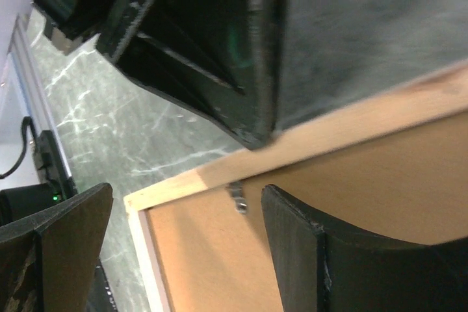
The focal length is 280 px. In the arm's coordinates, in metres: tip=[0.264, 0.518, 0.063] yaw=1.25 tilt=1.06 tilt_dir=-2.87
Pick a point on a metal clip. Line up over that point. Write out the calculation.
Metal clip: at (235, 186)
Spot straight below the gripper: (217, 184)
Error right in the picture ≈ 0.007 m
Error up in the picture ≈ -0.002 m
Picture right, in the arm's axes = (cos(yaw), sin(yaw)) = (cos(1.25), sin(1.25)) = (0.315, 0.949)
Picture up, in the arm's axes = (-sin(yaw), cos(yaw)) = (-0.949, 0.315)
Move = error right * picture right + error up * picture up = 0.007 * (0.315, 0.949) + (-0.002) * (-0.949, 0.315) = (0.004, 0.006) m
Goal = tip + move = (0.264, 0.518) + (0.004, 0.006) = (0.268, 0.524) m
Length of the move = sqrt(0.004^2 + 0.006^2) = 0.007 m
Lined up before moving (within 0.02 m)? 0.007 < 0.02, so yes
